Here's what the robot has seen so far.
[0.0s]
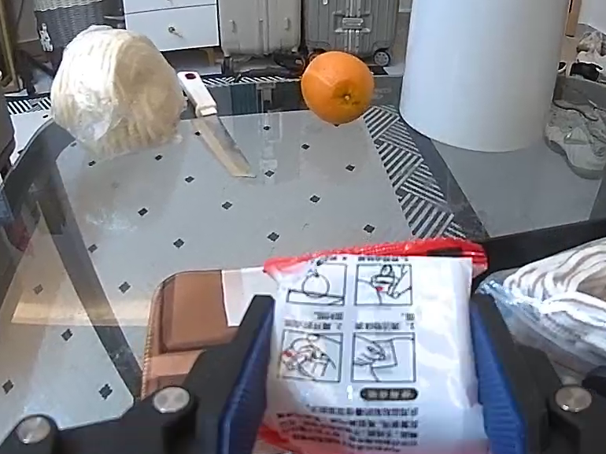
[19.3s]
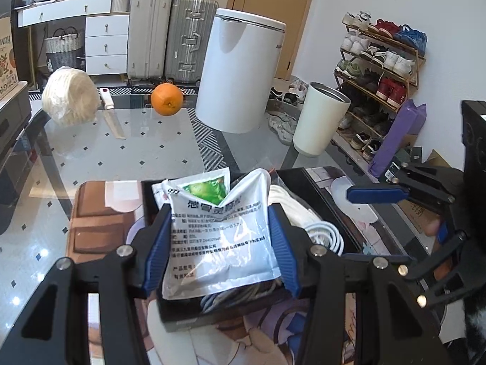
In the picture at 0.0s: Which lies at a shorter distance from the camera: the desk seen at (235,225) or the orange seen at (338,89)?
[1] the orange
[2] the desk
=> 2
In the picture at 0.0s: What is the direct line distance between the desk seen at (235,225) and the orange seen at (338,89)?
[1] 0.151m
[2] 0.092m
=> 1
